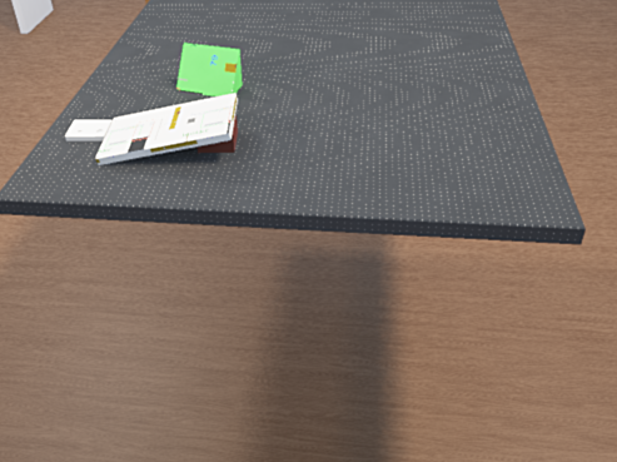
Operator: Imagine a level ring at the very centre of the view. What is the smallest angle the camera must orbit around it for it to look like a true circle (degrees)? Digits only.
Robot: 51
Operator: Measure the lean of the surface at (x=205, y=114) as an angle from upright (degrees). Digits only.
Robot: 79
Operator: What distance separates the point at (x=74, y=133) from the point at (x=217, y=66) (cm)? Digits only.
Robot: 28.5
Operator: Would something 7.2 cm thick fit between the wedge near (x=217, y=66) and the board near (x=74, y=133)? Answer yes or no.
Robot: Yes.
